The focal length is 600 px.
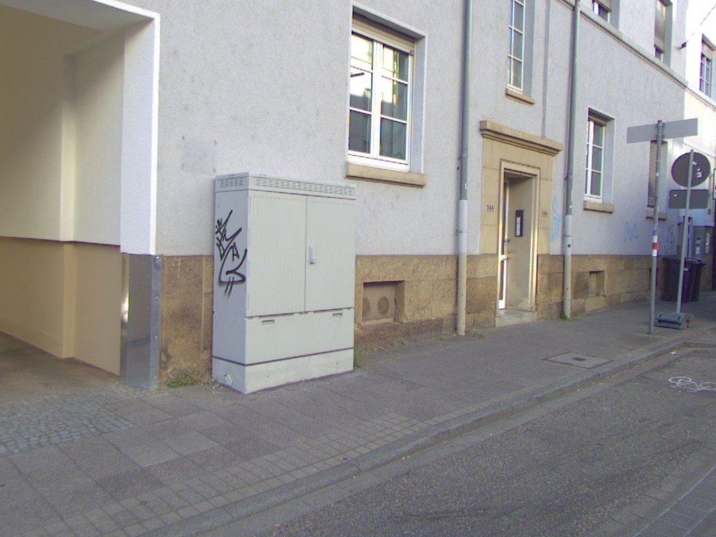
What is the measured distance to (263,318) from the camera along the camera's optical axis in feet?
17.1

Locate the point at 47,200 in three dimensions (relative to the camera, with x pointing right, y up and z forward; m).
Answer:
(-3.34, 0.70, 6.12)

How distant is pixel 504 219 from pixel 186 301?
7083 millimetres

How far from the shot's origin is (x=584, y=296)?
468 inches

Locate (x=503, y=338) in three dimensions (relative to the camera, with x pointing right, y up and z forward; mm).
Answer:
(1926, -901, 8269)

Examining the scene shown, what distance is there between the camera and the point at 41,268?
6461mm

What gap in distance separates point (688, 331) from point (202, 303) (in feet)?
26.7

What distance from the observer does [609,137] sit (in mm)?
13000

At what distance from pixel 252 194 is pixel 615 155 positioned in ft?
33.4

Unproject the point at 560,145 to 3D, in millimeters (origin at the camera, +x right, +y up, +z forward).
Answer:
(3474, 2044, 10649)

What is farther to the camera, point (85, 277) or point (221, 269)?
point (85, 277)

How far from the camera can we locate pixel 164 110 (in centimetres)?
493

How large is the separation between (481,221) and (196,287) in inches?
196

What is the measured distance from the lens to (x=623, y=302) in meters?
13.4

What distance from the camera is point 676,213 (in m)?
16.2

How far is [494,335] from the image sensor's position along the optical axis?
8.48 metres

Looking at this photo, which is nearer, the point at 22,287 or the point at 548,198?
the point at 22,287

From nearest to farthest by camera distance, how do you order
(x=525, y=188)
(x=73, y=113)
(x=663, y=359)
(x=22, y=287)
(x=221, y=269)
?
(x=221, y=269), (x=73, y=113), (x=22, y=287), (x=663, y=359), (x=525, y=188)

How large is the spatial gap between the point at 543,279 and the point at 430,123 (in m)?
3.99

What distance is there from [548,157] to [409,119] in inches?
144

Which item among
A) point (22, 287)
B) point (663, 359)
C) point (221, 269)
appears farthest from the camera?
point (663, 359)

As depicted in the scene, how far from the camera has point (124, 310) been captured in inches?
205

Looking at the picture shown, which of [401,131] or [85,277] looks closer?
[85,277]
